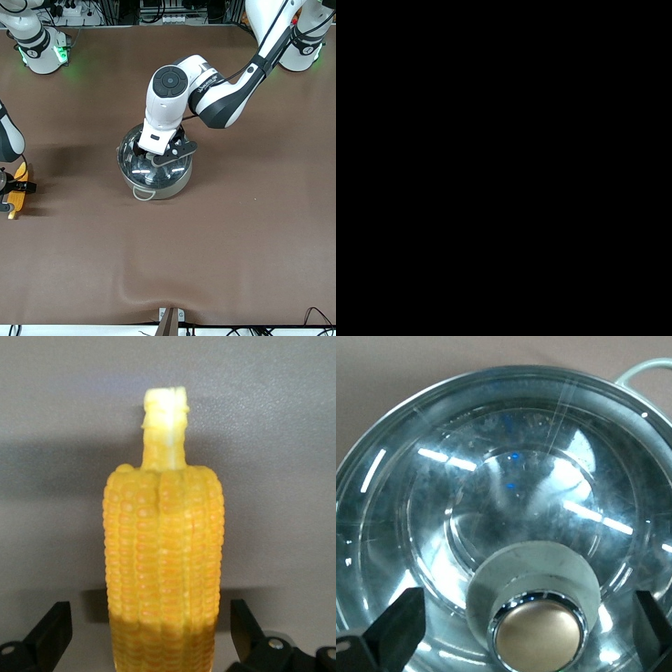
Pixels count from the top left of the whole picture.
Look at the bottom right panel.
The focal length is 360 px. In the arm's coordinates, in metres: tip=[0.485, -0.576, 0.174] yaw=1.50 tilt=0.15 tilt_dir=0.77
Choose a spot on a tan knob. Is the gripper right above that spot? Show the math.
Tan knob: pixel (537, 636)
Going straight down, the gripper lands at: (529, 609)
Gap right in the image: about 0.002 m
Gap up in the image: about -0.005 m
Image right, in the arm's axes = (cos(yaw), sin(yaw)) = (cos(1.50), sin(1.50)) = (0.071, 0.997)
Image up, in the arm's axes = (-sin(yaw), cos(yaw)) = (-0.997, 0.071)
Move = gap right * image right + gap up * image up = 0.002 * (0.071, 0.997) + (-0.005) * (-0.997, 0.071) = (0.005, 0.002) m
Goal = tip + move = (0.485, -0.576) + (0.005, 0.002) = (0.490, -0.574) m
Length of the move = sqrt(0.005^2 + 0.002^2) = 0.005 m
Lined up (within 0.02 m)? 0.005 < 0.02, so yes
